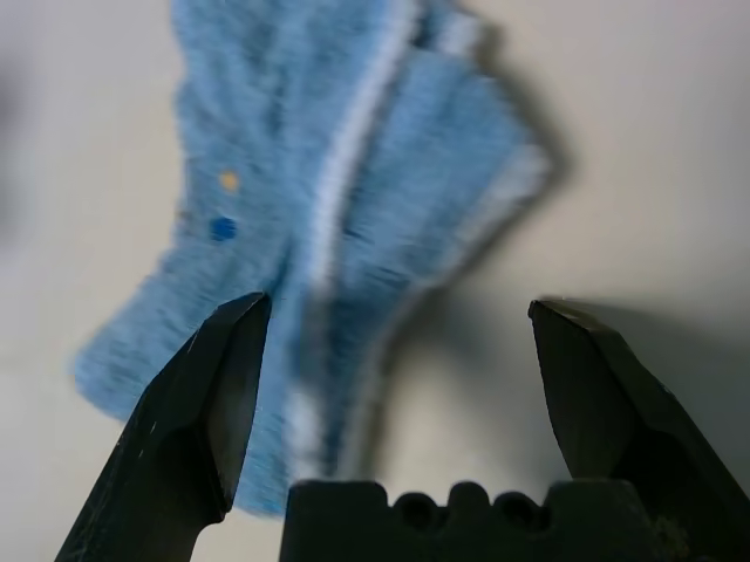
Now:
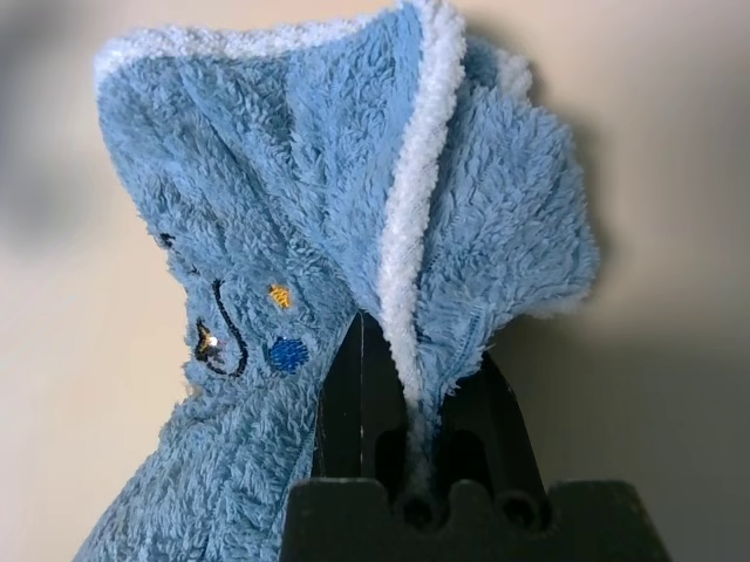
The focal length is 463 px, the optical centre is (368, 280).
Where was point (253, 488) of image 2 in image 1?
out of view
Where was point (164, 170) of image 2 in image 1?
out of view
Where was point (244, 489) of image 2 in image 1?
out of view
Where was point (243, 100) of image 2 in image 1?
out of view
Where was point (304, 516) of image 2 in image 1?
on the gripper
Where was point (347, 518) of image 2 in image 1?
on the gripper
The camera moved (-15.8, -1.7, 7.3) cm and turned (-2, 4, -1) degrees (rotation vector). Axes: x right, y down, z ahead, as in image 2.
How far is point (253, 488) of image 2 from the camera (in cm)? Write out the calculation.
Same point in image 1: out of view, so can't triangulate
Estimated depth ≈ 11.1 cm
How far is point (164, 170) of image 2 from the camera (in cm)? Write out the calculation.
Same point in image 1: out of view, so can't triangulate
Estimated depth ≈ 12.9 cm
